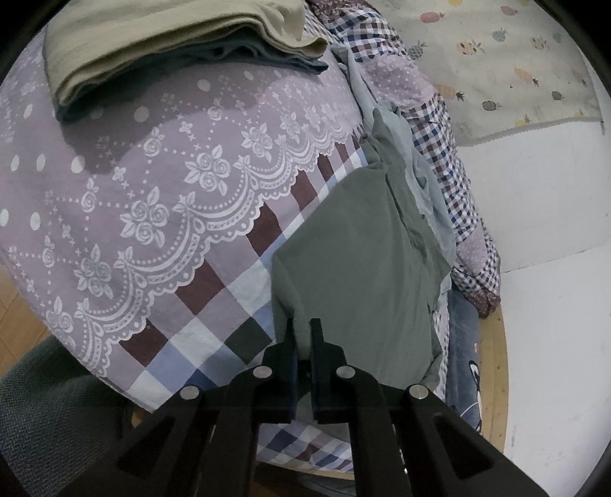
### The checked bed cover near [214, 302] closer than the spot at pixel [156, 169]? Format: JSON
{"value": false}

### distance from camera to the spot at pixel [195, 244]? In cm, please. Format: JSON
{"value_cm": 11.1}

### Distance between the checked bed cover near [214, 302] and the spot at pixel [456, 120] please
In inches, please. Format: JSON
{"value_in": 57.3}

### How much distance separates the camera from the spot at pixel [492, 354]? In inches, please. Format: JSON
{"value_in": 38.8}

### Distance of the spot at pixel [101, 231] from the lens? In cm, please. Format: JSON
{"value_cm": 8.1}

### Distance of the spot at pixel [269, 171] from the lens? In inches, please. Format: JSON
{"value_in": 5.4}

